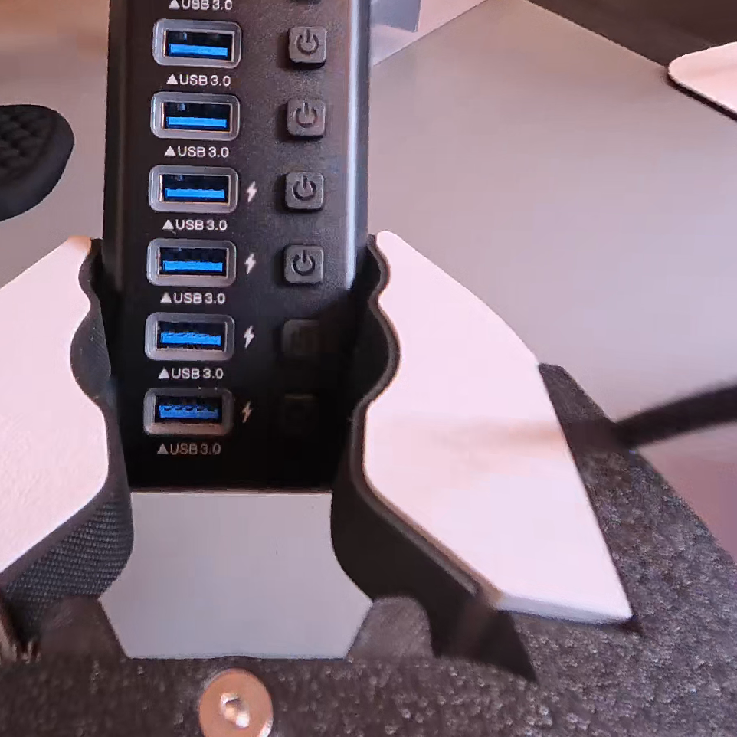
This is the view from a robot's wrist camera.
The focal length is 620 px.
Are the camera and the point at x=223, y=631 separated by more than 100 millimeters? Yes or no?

yes

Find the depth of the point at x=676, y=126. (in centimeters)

39.3 centimeters

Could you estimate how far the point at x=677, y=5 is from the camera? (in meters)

0.501 meters

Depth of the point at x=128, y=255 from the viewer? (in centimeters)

10.1 centimeters

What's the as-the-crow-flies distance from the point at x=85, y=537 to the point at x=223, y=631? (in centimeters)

15.2 centimeters

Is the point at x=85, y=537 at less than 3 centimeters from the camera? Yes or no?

no

